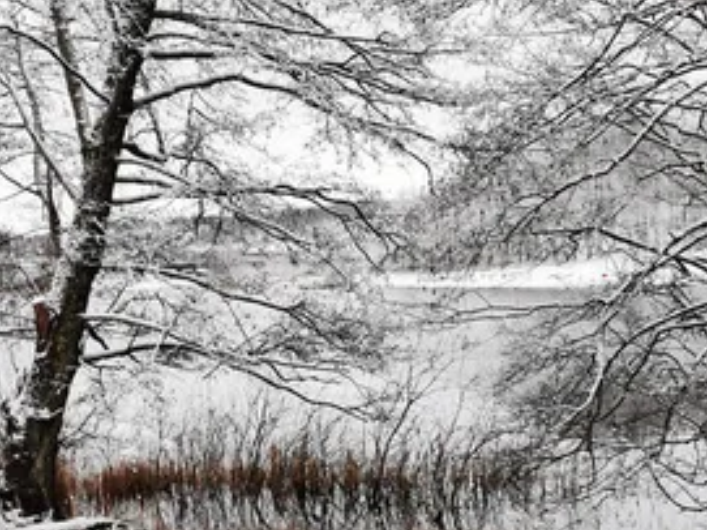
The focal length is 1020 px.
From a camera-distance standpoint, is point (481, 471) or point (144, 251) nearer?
point (144, 251)

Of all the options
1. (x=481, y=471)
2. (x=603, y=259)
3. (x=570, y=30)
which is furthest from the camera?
(x=481, y=471)

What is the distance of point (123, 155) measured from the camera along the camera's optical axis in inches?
414

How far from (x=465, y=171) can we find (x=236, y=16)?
269cm

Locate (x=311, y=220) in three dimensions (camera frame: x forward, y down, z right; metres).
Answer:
(10.33, -0.43, -0.39)

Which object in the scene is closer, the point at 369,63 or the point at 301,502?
the point at 369,63

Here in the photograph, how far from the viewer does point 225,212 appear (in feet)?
33.3

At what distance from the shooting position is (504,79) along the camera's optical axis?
925 centimetres

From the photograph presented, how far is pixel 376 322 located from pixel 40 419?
134 inches

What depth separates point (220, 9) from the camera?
10532 mm

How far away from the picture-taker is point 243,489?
13941 mm

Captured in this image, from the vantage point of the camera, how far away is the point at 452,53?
9.51 m

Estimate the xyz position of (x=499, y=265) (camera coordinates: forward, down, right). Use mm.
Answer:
(9873, -1, 1432)

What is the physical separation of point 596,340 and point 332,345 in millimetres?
2596

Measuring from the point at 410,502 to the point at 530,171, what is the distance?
5.74 meters

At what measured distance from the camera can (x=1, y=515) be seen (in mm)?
10188

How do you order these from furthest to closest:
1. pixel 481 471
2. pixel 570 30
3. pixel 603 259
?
1. pixel 481 471
2. pixel 603 259
3. pixel 570 30

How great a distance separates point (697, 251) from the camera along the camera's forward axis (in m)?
10.2

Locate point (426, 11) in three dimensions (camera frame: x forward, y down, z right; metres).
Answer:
(7.08, -1.71, 0.51)

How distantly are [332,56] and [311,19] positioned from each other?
0.37 meters

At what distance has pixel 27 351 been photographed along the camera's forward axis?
2272 centimetres

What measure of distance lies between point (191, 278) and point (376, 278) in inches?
70.2

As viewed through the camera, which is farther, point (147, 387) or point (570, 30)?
point (147, 387)
